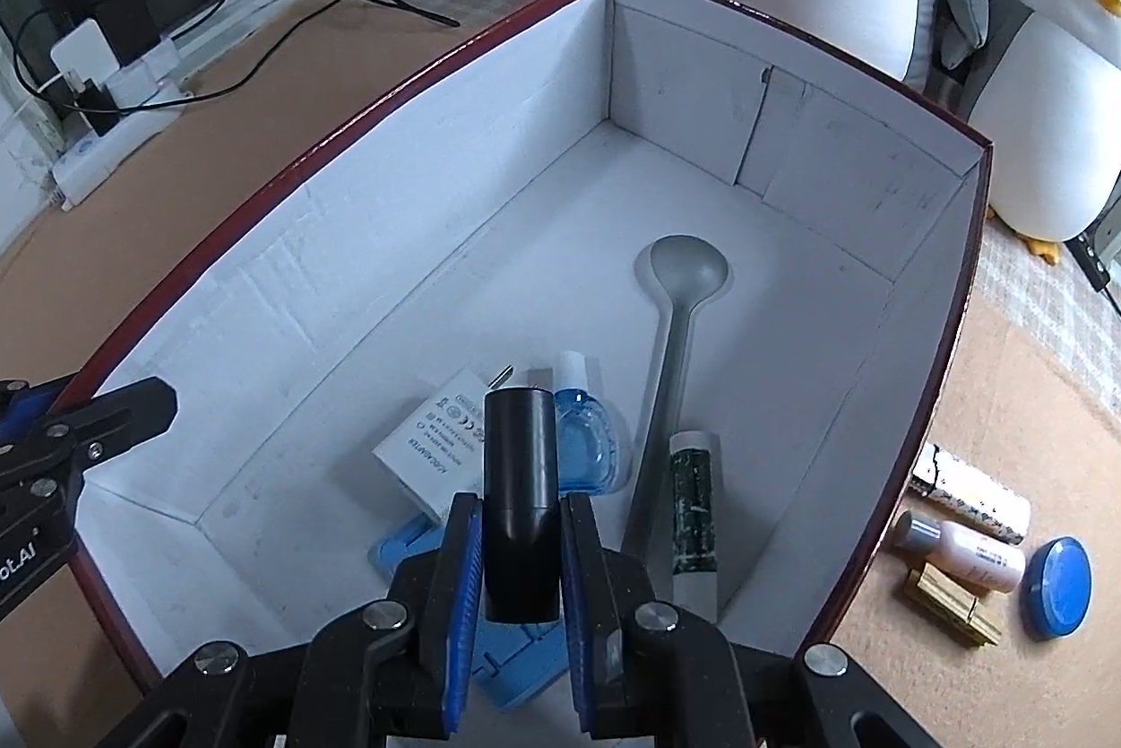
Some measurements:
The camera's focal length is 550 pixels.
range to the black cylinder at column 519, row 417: 5 inches
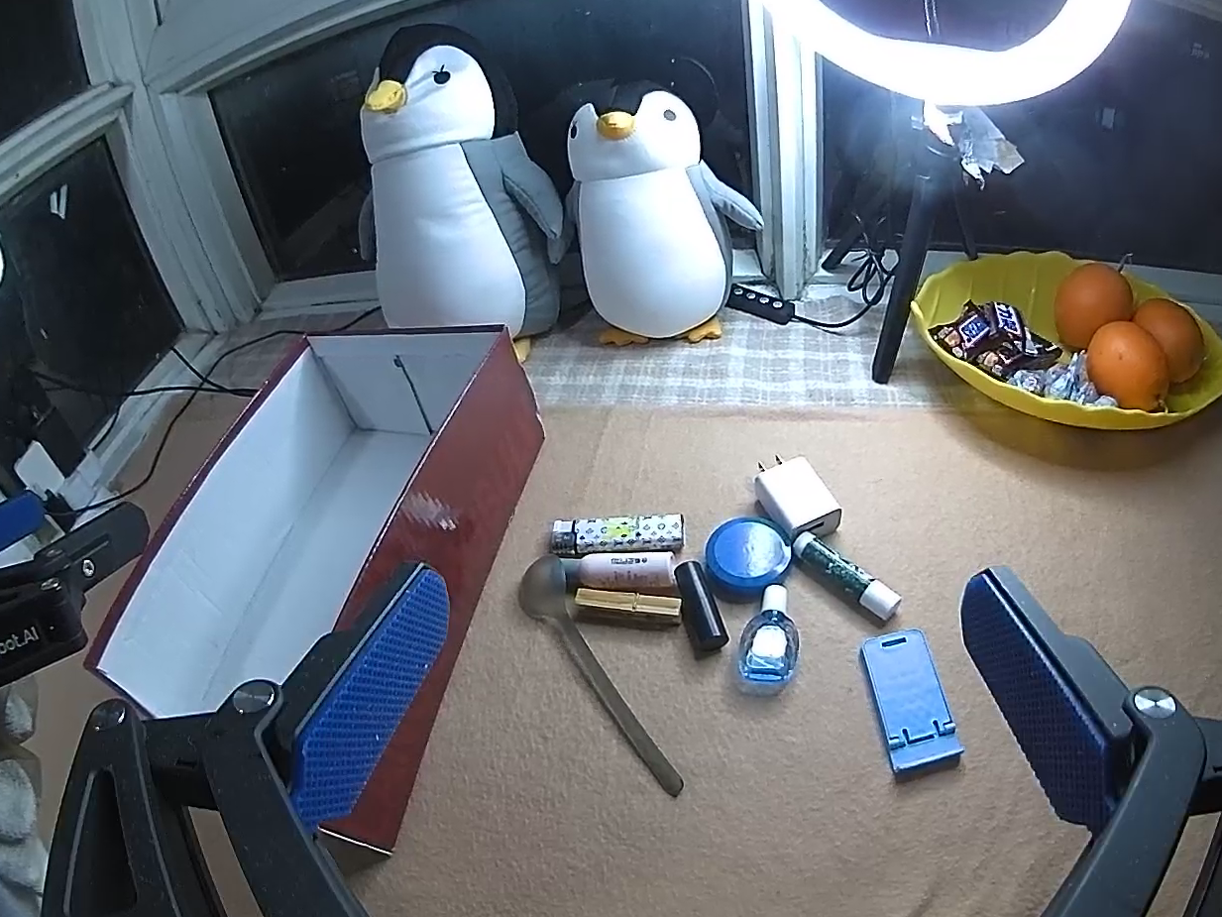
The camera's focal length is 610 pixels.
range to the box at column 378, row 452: 17 inches
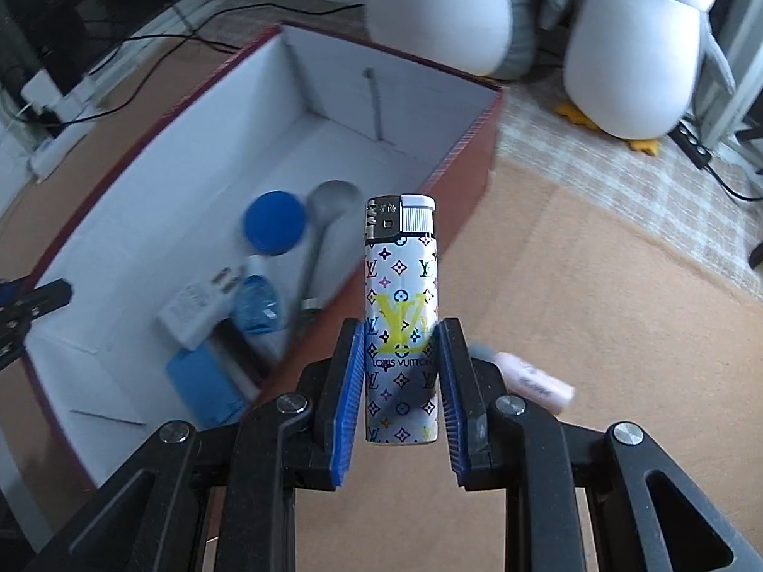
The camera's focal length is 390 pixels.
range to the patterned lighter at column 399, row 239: 5 inches
